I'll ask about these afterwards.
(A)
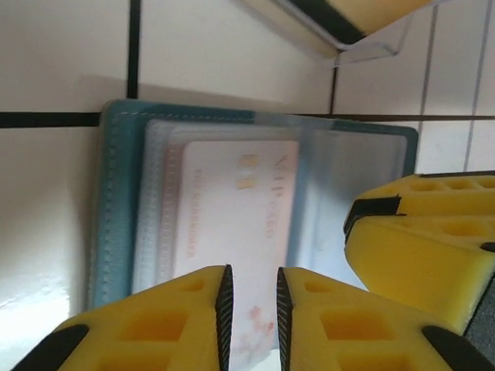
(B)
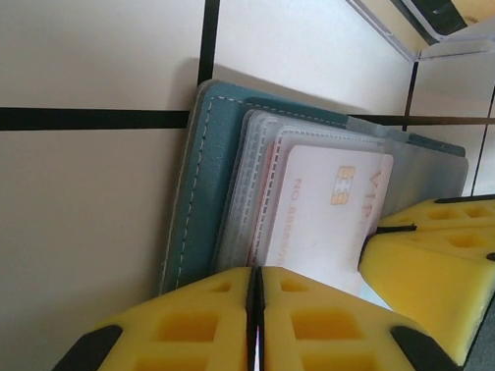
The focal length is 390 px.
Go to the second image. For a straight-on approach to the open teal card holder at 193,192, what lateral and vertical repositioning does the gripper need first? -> 0.014 metres left, then 0.024 metres up
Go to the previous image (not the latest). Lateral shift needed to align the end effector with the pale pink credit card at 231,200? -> 0.008 metres left
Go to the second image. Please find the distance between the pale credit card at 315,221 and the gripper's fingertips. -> 0.025 metres
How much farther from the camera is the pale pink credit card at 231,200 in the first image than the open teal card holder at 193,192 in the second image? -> 0.044 metres
